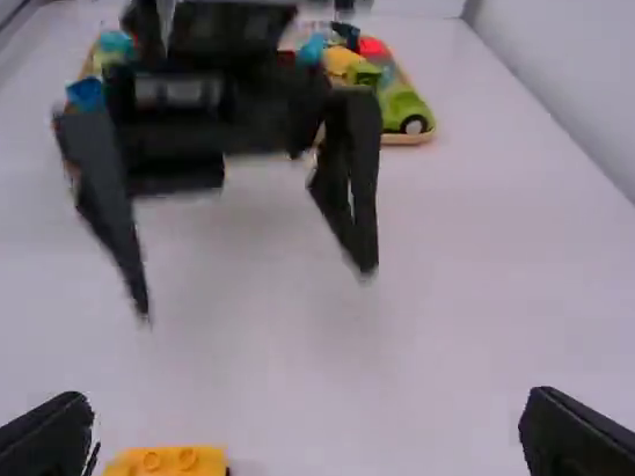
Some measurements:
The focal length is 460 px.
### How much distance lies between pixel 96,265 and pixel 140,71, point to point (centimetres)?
about 18.2 centimetres

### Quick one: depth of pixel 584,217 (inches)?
about 16.6 inches

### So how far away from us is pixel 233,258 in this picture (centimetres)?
about 33.9 centimetres

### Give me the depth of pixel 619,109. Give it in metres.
about 0.494 metres

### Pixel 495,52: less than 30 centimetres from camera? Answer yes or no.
no

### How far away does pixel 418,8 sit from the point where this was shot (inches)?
about 30.3 inches

